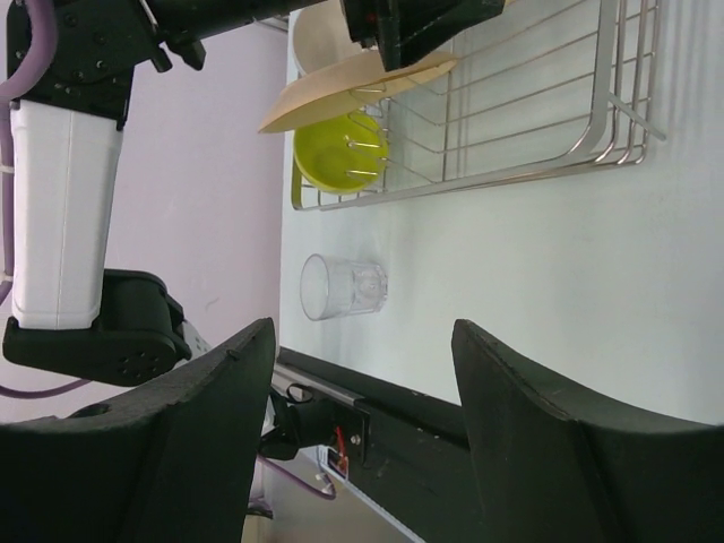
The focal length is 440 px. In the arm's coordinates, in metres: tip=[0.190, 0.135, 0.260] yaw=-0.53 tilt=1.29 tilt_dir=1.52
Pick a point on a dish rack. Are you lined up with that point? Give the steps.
Dish rack: pixel (546, 96)
Spot straight below the gripper: (696, 325)
Gap right in the image ≈ -0.087 m
Gap up in the image ≈ 0.194 m
Image right, in the arm's axes = (cos(yaw), sin(yaw)) = (cos(-0.53), sin(-0.53)) = (0.863, -0.506)
Image up, in the arm's axes = (-sin(yaw), cos(yaw)) = (0.506, 0.863)
Move = gap right × image right + gap up × image up = -0.087 × (0.863, -0.506) + 0.194 × (0.506, 0.863) = (0.023, 0.211) m
Goal = tip + move = (0.190, 0.135) + (0.023, 0.211) = (0.213, 0.346) m
Distance to move = √(0.023² + 0.211²) = 0.212 m
Lined up (within 0.02 m)? 0.212 ≥ 0.02, so no
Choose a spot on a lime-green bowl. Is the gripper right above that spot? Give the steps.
Lime-green bowl: pixel (337, 166)
Spot straight below the gripper: (696, 325)
Gap right in the image ≈ -0.325 m
Gap up in the image ≈ 0.196 m
Image right, in the arm's axes = (cos(yaw), sin(yaw)) = (cos(-0.53), sin(-0.53)) = (0.863, -0.506)
Image up, in the arm's axes = (-sin(yaw), cos(yaw)) = (0.506, 0.863)
Move = gap right × image right + gap up × image up = -0.325 × (0.863, -0.506) + 0.196 × (0.506, 0.863) = (-0.181, 0.334) m
Goal = tip + move = (0.190, 0.135) + (-0.181, 0.334) = (0.009, 0.469) m
Distance to move = √((-0.181)² + 0.334²) = 0.380 m
Lined up (within 0.02 m)? 0.380 ≥ 0.02, so no
